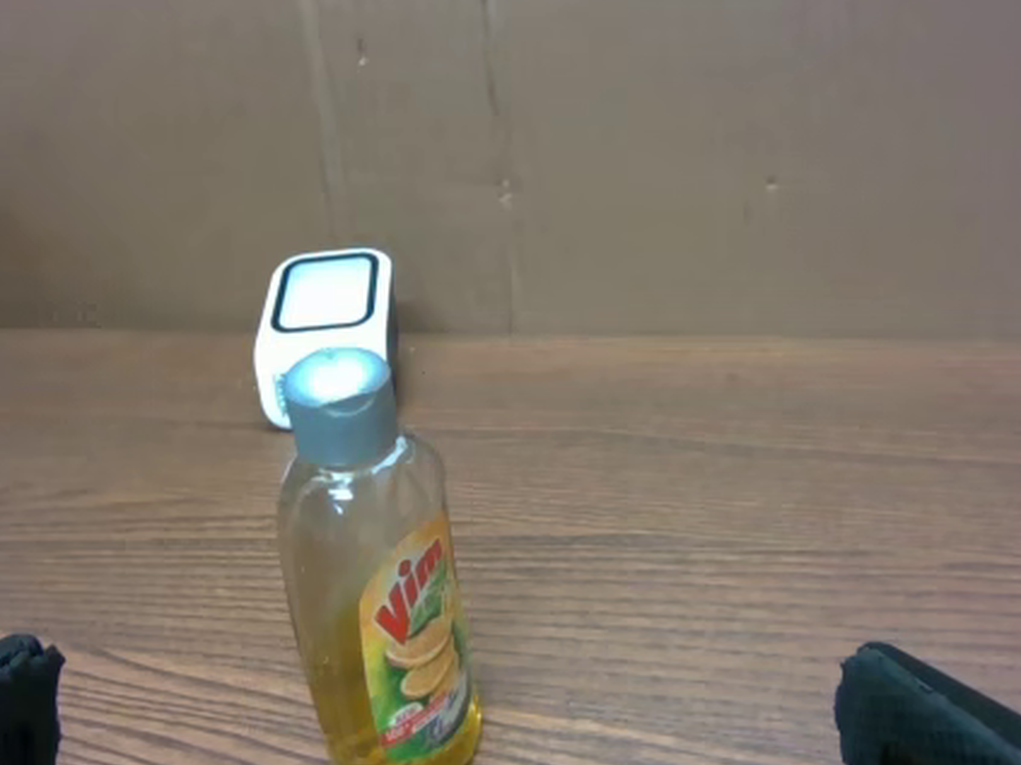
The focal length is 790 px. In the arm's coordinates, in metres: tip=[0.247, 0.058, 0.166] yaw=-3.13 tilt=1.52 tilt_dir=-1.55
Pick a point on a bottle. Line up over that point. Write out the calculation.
Bottle: pixel (380, 623)
Going straight down, the gripper lands: below the picture
Gap right in the picture ≈ -0.036 m
Gap up in the picture ≈ 0.106 m
Picture right, in the arm's axes = (cos(yaw), sin(yaw)) = (cos(-3.13), sin(-3.13)) = (-1.000, -0.012)
Picture up, in the arm's axes = (-sin(yaw), cos(yaw)) = (0.012, -1.000)
Move = gap right × picture right + gap up × picture up = -0.036 × (-1.000, -0.012) + 0.106 × (0.012, -1.000) = (0.037, -0.106) m
New position = tip + move = (0.247, 0.058) + (0.037, -0.106) = (0.284, -0.048) m
Length of the move = √(0.037² + (-0.106)²) = 0.112 m
Lined up before the move (within 0.02 m)? 0.112 ≥ 0.02, so no
